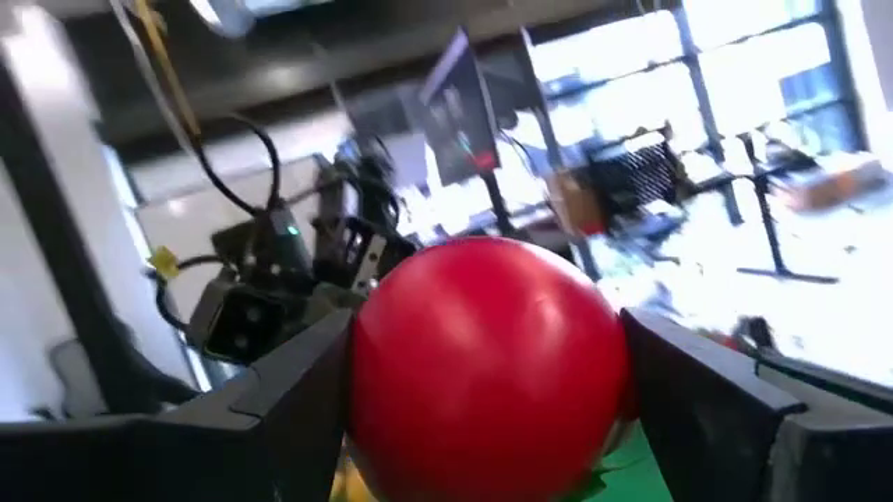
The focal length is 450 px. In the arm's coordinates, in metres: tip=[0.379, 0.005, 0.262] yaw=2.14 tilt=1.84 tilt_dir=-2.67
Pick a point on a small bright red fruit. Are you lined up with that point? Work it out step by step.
Small bright red fruit: pixel (491, 368)
Going straight down, the gripper lands at: (500, 326)
Error right in the picture ≈ -0.006 m
Error up in the picture ≈ -0.024 m
Picture right, in the arm's axes = (cos(yaw), sin(yaw)) = (cos(2.14), sin(2.14)) = (-0.539, 0.842)
Picture up, in the arm's axes = (-sin(yaw), cos(yaw)) = (-0.842, -0.539)
Move = error right × picture right + error up × picture up = -0.006 × (-0.539, 0.842) + (-0.024) × (-0.842, -0.539) = (0.023, 0.008) m
Target = tip + move = (0.379, 0.005) + (0.023, 0.008) = (0.402, 0.013) m
Length of the move = √(0.023² + 0.008²) = 0.024 m
Lined up (within 0.02 m)? 0.024 ≥ 0.02, so no
